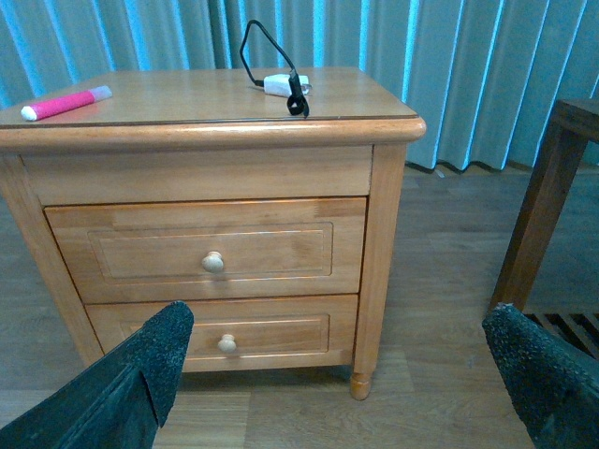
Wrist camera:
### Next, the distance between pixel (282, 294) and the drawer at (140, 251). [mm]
185mm.

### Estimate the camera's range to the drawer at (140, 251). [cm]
45.0cm.

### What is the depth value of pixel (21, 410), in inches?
25.0in.

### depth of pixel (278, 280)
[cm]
48.2cm.

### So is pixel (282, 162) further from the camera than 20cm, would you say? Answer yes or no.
Yes.

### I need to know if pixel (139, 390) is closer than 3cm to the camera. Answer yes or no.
No.

